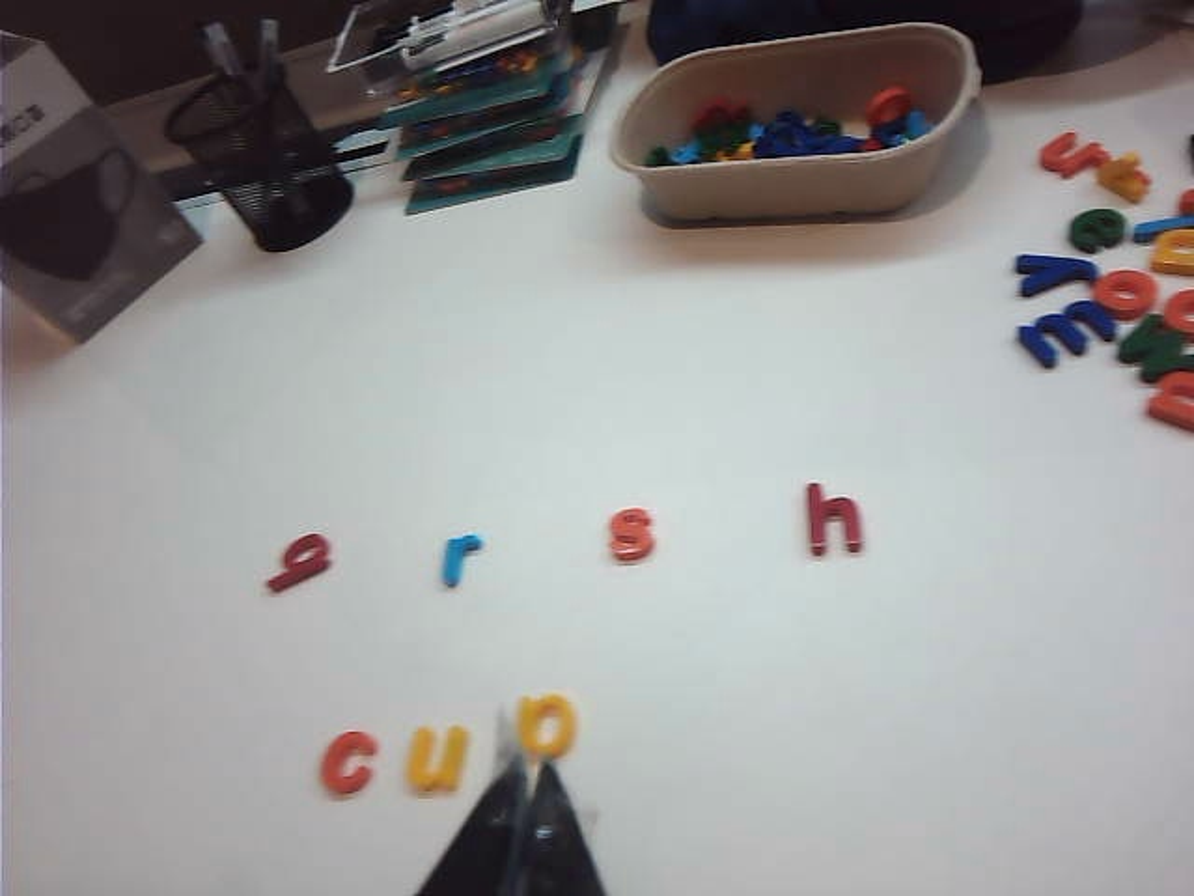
Width-wise, the pen cup comes in at eight centimetres.
The segment joining the beige tray located at (823,73) and the pen cup located at (247,131) has a length of thirty-seven centimetres.
Between the beige tray and the pen cup, the one that comes first in depth is the beige tray.
